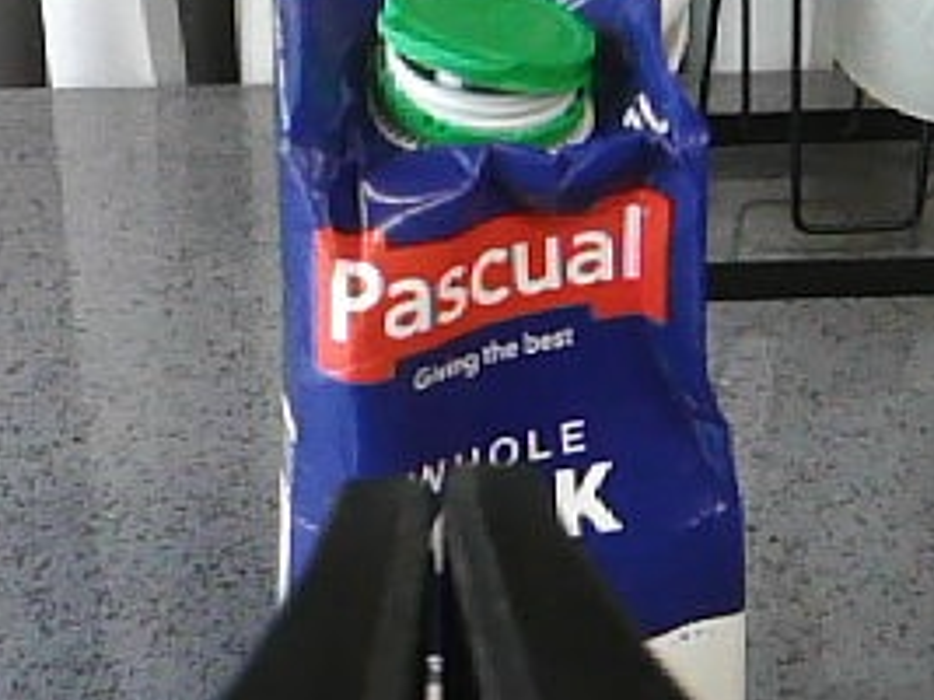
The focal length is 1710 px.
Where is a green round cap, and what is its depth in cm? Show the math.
Position in the image: (467, 26)
Edges: (382, 5), (592, 61)
Apparent size = √((592 - 382)² + (61 - 5)²) = 217 px
Physical size ≈ 2.9 cm
Distance = focal length · physical size / apparent size = 1710 · 2.9 / 217 = 22.9 cm
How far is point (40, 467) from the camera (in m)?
0.481
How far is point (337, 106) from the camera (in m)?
0.231
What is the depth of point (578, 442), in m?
0.242
